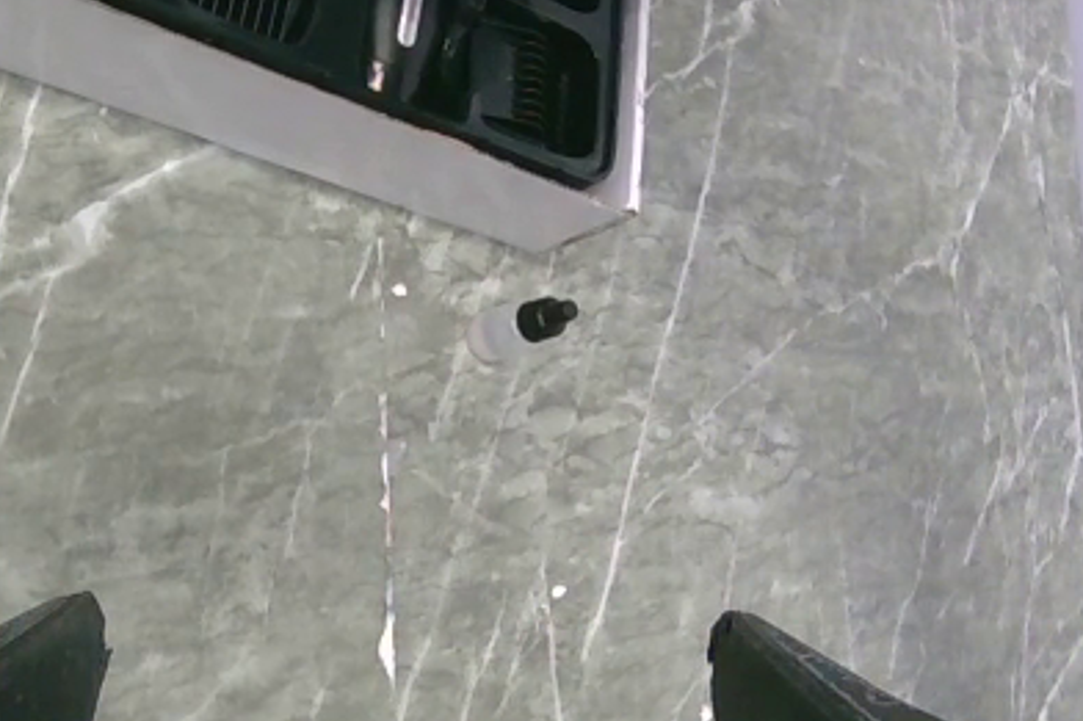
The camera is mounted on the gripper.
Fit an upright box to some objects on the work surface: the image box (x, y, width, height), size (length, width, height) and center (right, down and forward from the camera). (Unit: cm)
small clear bottle: [467, 298, 110, 69], [2.4, 2.0, 5.1], [-0.8, -1.3, 43.5] cm

